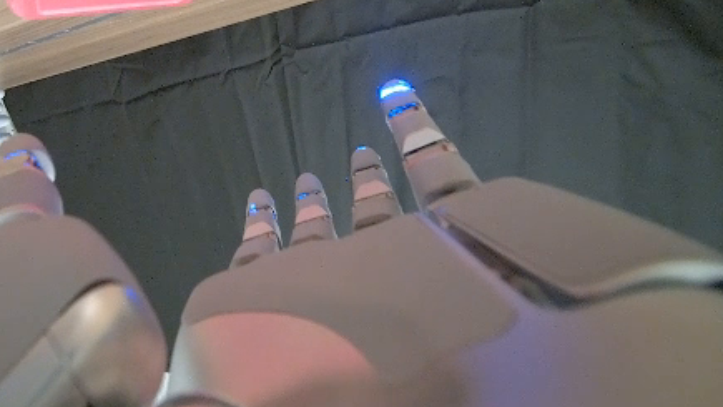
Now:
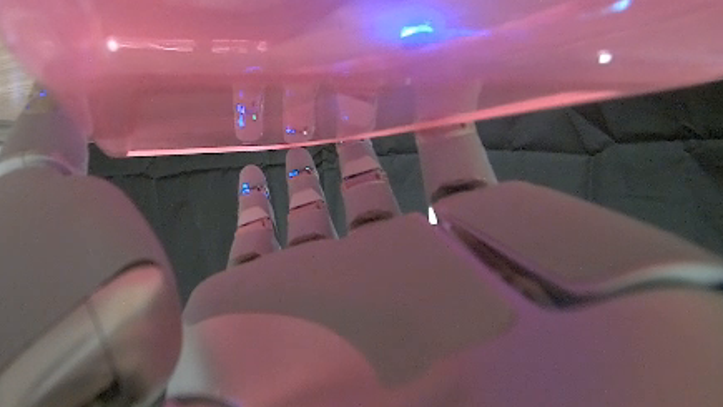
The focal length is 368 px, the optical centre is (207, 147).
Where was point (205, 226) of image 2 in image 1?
[179, 140]
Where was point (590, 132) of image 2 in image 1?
out of view
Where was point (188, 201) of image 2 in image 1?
[159, 119]
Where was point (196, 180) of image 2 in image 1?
[164, 96]
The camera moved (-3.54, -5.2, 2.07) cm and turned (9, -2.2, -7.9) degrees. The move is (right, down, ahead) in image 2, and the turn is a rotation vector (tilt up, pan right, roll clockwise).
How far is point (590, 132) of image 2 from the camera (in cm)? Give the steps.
Match in image 1: out of view, so can't triangulate
Depth ≈ 56.4 cm
